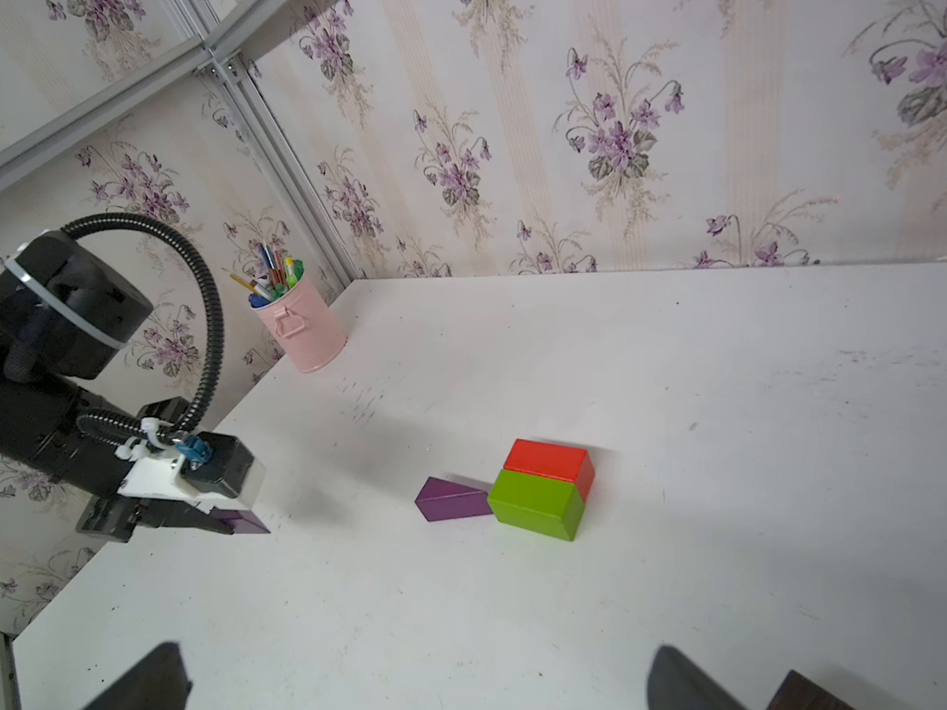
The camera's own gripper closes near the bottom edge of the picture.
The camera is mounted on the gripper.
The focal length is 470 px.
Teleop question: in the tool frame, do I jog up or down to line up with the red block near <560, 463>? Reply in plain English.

For pointing at the red block near <560, 463>, the required vertical shift in the gripper's own frame is down.

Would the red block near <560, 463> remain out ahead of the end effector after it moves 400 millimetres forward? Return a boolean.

false

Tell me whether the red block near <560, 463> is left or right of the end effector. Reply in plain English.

Relative to my fingers, the red block near <560, 463> is on my right.

